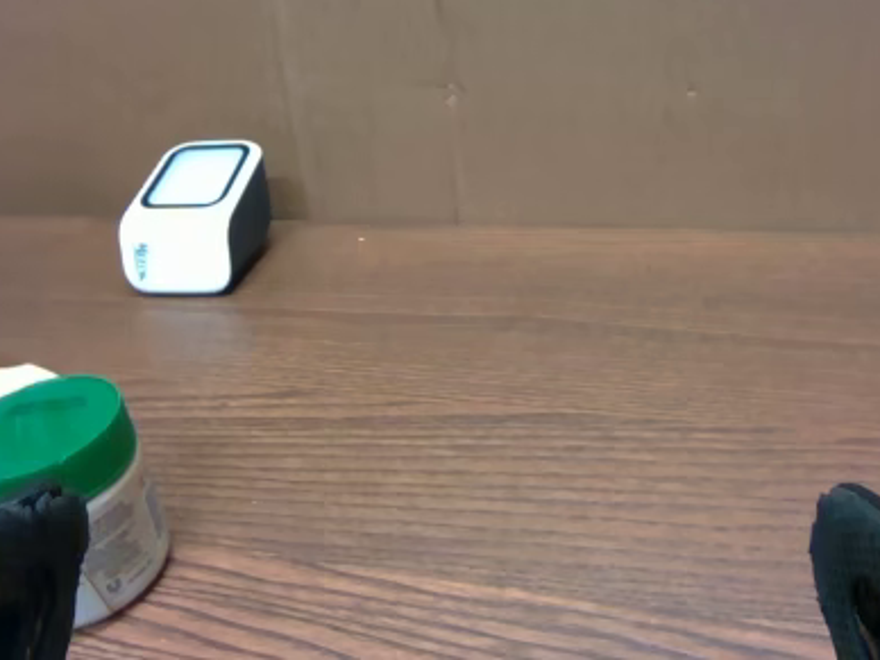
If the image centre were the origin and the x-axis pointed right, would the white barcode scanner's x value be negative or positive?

Negative

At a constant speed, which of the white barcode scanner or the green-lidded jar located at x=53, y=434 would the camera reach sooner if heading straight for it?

The green-lidded jar

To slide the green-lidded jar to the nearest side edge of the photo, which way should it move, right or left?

Left

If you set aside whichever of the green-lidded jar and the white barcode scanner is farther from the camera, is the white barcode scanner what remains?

No

